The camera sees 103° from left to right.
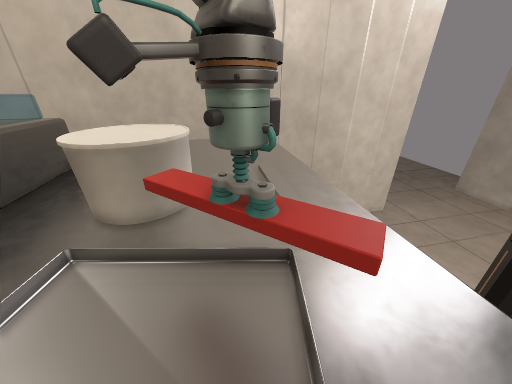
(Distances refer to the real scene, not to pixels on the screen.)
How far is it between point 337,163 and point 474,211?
1.628 meters

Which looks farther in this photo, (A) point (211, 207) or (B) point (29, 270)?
(B) point (29, 270)

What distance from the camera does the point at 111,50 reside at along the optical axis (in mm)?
100

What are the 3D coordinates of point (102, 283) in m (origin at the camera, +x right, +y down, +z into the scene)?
(-0.232, 0.138, 0.312)

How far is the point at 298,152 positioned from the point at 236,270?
1.466 m

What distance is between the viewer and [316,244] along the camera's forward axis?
0.534ft

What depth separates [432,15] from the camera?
144.1 cm

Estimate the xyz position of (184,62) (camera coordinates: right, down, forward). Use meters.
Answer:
(-0.439, -0.795, 1.269)

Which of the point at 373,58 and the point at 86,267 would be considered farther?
the point at 373,58

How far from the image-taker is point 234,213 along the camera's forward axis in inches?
7.92

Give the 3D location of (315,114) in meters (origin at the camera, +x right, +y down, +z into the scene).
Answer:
(0.453, -0.590, 1.573)

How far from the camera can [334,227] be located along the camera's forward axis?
17.1 centimetres

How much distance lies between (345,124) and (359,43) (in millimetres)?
535

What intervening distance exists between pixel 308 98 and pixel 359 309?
151.4cm

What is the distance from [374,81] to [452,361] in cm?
180.9

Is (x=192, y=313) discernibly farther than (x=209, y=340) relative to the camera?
Yes

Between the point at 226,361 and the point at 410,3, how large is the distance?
7.004 feet

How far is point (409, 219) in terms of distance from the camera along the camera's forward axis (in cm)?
199.2

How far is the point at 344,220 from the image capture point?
0.180 metres

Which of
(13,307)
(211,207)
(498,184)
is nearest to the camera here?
(211,207)

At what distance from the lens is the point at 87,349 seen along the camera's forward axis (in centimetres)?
23.2

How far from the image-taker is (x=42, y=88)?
1.186 metres

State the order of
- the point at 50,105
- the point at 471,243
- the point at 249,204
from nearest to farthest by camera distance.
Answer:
the point at 249,204 < the point at 50,105 < the point at 471,243
